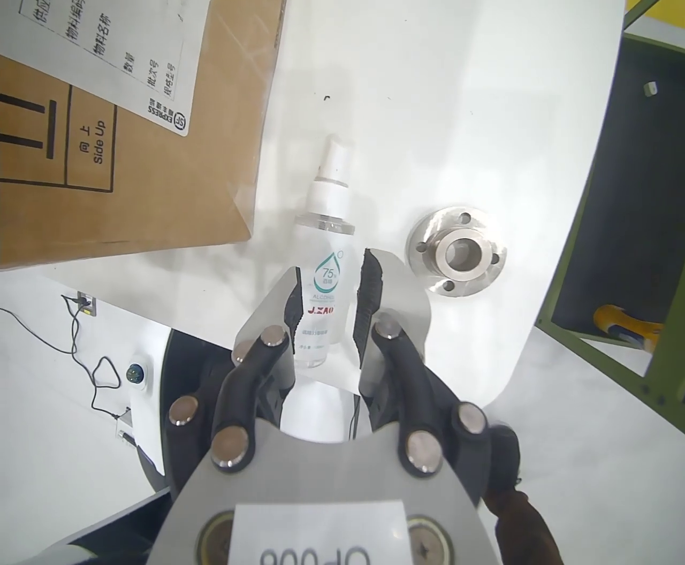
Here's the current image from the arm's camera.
(1) Distance of the desk seen at (428, 107) from the lens, in cm?
Solution: about 15.4 cm
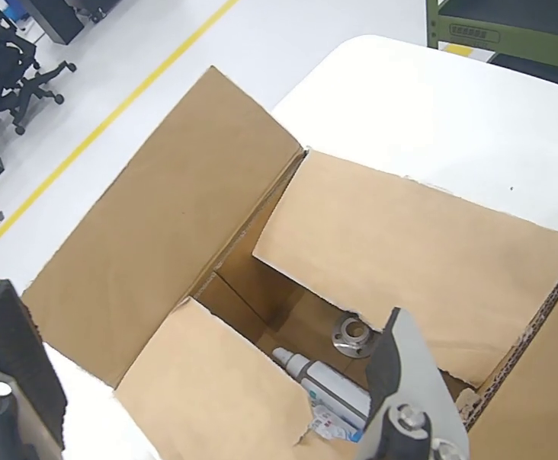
(2) Distance of the metal flange seen at (351, 332) from the lens, in cm?
Solution: about 41.2 cm
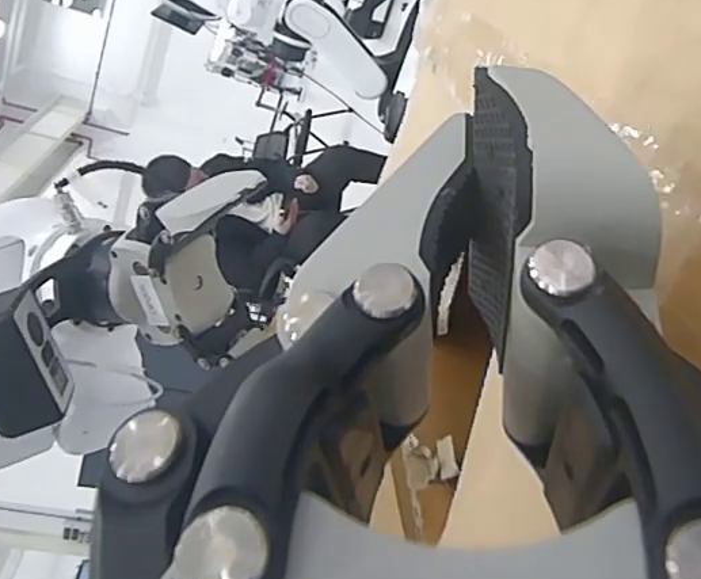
(3) Distance of pixel (183, 266) from the lens, in cm?
Solution: about 41.6 cm
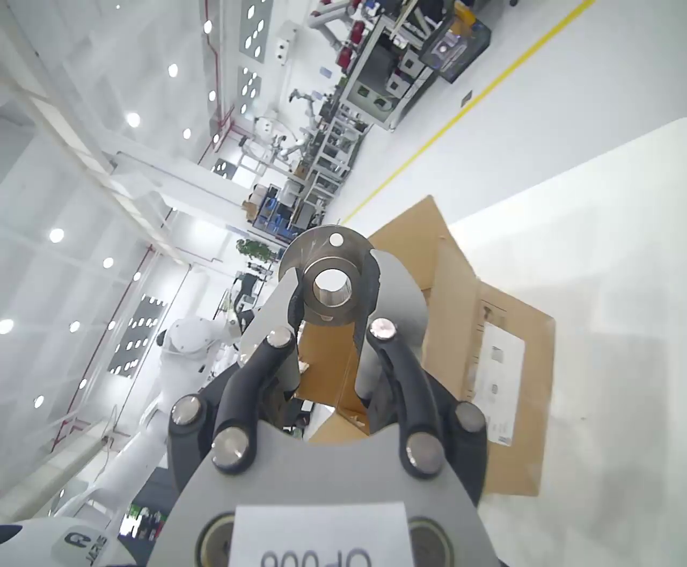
(4) Distance of pixel (161, 266) from the lens, in cm?
Solution: about 720.4 cm
